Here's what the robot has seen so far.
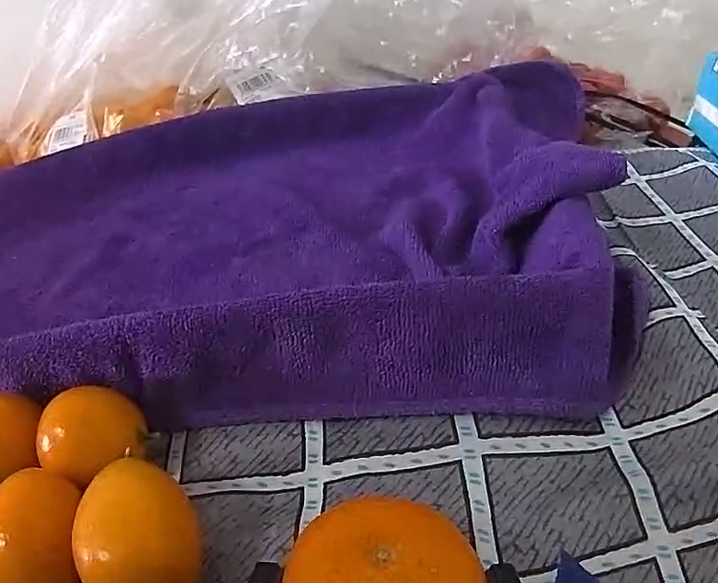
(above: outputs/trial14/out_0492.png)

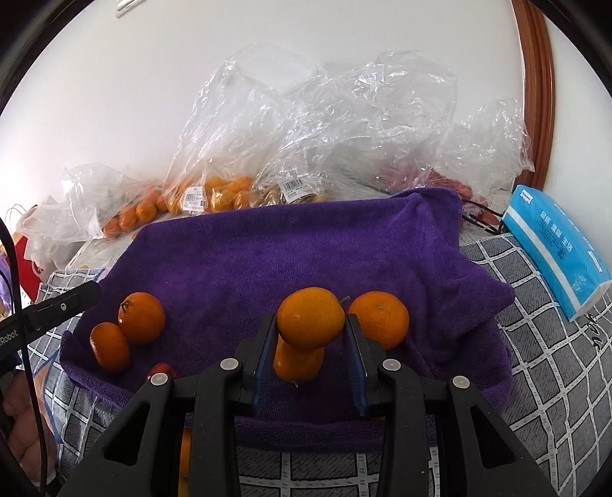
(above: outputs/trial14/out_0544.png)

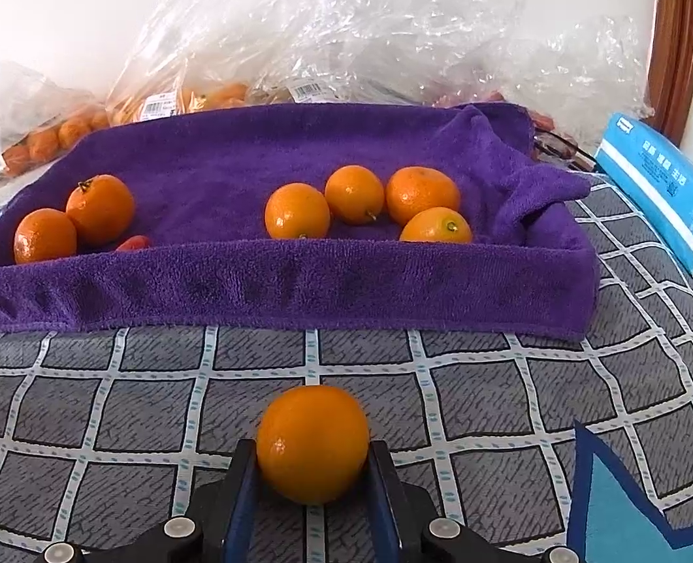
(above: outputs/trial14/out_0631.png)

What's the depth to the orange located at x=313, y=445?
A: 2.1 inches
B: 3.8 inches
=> B
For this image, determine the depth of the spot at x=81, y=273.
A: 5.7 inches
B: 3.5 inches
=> A
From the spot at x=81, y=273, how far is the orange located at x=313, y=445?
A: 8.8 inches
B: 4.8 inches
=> B
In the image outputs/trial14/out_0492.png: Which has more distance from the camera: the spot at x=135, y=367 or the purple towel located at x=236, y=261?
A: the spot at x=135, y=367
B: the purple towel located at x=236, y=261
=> B
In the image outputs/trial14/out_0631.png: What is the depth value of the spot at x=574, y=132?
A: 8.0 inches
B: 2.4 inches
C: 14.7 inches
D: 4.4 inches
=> C
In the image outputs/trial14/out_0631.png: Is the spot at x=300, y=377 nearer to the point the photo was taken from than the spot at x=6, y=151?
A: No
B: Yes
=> B
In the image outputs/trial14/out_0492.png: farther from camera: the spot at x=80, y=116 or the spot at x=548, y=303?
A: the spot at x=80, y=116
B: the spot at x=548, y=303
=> A
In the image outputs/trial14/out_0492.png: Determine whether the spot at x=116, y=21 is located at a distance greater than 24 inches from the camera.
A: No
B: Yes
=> A
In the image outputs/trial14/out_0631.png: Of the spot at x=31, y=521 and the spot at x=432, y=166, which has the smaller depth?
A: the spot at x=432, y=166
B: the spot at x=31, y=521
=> B
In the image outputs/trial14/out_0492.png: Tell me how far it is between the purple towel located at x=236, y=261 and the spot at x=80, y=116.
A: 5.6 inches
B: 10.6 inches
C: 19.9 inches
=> B
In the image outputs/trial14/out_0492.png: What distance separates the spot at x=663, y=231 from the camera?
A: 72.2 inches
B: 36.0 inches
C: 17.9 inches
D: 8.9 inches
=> D
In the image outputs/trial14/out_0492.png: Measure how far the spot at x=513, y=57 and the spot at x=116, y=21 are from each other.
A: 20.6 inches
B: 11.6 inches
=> B
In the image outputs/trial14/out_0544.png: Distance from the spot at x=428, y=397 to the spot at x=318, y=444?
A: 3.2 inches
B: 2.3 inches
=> B
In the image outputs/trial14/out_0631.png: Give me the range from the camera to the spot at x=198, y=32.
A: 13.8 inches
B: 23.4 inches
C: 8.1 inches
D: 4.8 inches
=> A
